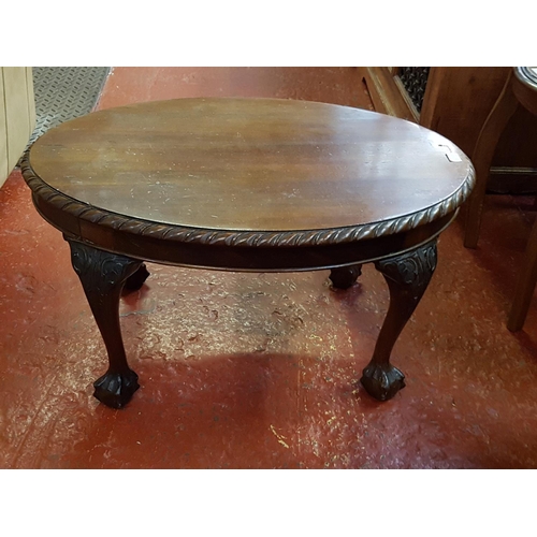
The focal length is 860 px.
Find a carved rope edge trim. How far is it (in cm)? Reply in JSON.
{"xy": [243, 235], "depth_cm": 144.6}
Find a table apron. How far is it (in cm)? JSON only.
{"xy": [243, 251], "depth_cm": 147.4}
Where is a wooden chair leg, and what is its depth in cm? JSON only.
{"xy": [485, 159], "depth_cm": 217.5}
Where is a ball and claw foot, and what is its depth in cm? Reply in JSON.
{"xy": [116, 388], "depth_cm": 173.7}
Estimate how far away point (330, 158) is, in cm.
166.7
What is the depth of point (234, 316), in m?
1.999
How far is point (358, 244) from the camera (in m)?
1.496
